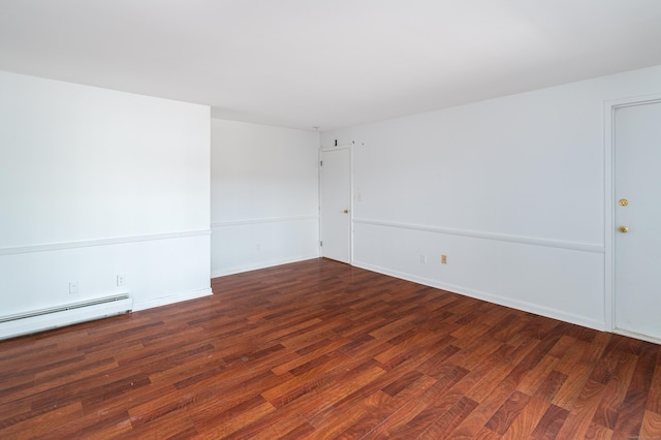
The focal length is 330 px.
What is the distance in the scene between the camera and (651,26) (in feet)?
6.89

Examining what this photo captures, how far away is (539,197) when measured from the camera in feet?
11.4

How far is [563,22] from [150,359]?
3.82 m

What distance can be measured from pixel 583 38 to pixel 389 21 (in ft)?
4.61

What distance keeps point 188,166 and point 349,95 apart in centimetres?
215

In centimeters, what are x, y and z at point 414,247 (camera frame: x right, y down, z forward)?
(123, 40, 475)

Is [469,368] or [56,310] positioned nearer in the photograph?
[469,368]

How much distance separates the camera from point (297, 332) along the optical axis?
10.3ft

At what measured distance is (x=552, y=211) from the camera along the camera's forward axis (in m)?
3.41

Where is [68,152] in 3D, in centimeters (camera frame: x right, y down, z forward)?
(-264, -68, 328)

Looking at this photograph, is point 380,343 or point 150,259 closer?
point 380,343

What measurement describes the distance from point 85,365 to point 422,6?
3.50 meters

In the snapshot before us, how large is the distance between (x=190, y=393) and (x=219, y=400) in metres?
0.23

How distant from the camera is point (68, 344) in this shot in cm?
290

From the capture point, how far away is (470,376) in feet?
7.89

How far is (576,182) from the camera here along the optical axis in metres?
3.23

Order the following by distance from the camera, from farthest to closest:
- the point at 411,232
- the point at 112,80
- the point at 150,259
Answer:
1. the point at 411,232
2. the point at 150,259
3. the point at 112,80

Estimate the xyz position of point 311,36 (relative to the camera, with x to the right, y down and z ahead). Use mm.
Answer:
(-132, -1262, 2240)

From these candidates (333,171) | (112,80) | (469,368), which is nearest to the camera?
(469,368)

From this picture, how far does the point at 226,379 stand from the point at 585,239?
352 centimetres

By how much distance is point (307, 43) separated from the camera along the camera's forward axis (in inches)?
92.6

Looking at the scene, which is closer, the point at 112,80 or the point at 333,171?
the point at 112,80

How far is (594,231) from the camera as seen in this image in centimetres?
315
